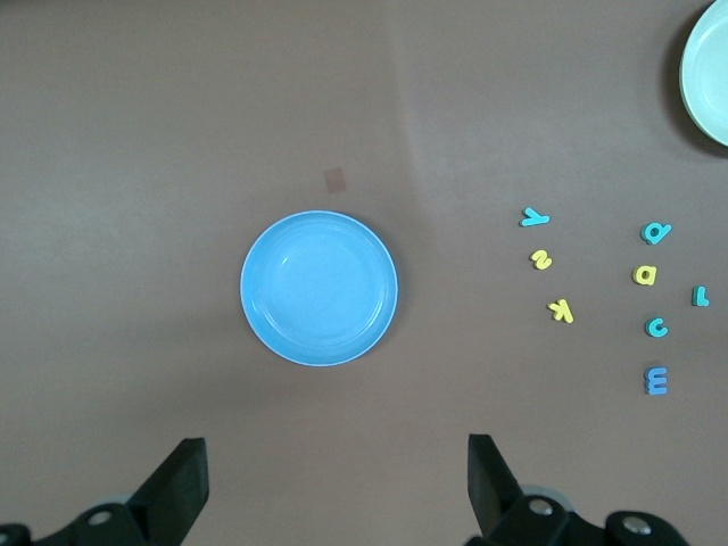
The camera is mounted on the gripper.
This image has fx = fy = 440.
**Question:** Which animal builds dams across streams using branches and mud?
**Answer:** The beaver

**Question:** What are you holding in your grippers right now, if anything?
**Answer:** Nothing

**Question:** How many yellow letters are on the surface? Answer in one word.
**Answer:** Three

**Question:** How far is the surface at (382, 317) to the surface at (536, 457)? Report lengths in m.
**Answer:** Approx. 0.291 metres.

**Question:** Is the camera more than 0.3 metres away from the blue plate seen at (321, 288)? Return a boolean.
**Answer:** True

**Question:** Length of the straight line joining the surface at (275, 329) and the blue plate seen at (321, 288)? Report lengths in m.
**Answer:** Approx. 0.080 metres.

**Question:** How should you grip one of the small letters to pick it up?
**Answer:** Pinch it gently by its sides

